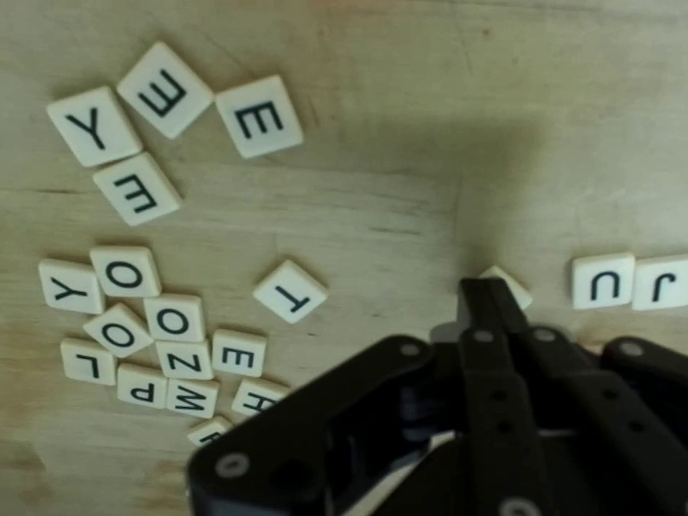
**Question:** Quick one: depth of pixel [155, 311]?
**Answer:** 7.4 in from the camera.

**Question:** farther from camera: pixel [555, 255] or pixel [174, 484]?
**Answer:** Pixel [555, 255] is further.

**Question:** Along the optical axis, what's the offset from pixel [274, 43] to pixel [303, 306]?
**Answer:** Pixel [303, 306] sits 1.7 in further back.

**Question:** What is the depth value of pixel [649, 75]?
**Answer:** Its depth is about 5.1 in.

